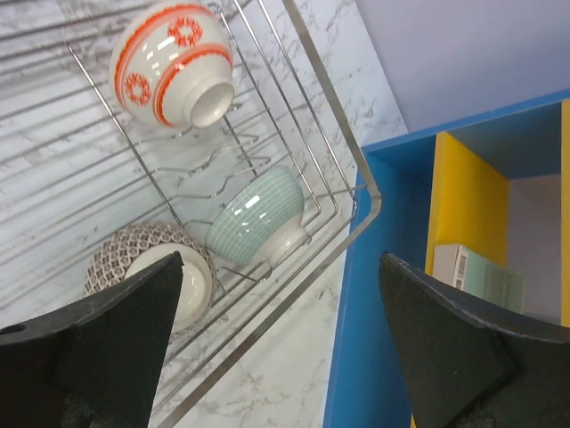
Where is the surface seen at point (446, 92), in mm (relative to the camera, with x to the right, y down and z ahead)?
(268, -201, 568)

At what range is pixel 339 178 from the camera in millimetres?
527

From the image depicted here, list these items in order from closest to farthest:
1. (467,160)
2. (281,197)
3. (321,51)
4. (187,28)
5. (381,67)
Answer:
1. (187,28)
2. (281,197)
3. (467,160)
4. (321,51)
5. (381,67)

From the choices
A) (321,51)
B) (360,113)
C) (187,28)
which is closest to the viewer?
(187,28)

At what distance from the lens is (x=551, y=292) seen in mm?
532

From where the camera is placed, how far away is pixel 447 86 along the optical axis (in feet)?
1.843

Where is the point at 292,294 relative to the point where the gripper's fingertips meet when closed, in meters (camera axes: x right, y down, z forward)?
(0.011, 0.055, 0.182)

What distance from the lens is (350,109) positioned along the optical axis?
553 millimetres

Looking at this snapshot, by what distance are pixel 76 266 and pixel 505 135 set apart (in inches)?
19.70

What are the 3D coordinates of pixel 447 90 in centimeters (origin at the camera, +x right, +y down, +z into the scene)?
(26.8, -20.3, 56.5)

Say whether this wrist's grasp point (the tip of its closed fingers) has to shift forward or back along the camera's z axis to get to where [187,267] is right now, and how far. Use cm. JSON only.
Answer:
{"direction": "forward", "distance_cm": 13.5}

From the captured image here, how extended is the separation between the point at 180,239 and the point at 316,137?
0.279 meters

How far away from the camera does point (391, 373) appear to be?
55.1 centimetres

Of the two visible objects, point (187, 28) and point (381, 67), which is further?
point (381, 67)

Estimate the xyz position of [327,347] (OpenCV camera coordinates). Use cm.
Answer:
(6.2, 18.6, 48.9)

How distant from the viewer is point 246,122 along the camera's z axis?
434 millimetres

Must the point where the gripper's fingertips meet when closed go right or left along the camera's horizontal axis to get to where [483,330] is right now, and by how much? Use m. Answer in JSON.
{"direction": "right", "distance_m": 0.044}

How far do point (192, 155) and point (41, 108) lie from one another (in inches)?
5.65

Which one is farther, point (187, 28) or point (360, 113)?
point (360, 113)

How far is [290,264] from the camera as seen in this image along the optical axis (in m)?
0.461

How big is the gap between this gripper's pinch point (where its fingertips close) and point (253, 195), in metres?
0.148

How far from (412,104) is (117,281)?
1.838 feet

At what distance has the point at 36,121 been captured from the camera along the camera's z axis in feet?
0.997

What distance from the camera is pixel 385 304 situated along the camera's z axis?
142mm

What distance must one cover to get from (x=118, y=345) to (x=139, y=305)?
15 millimetres

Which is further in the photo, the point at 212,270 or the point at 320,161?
the point at 320,161

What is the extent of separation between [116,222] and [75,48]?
168 mm
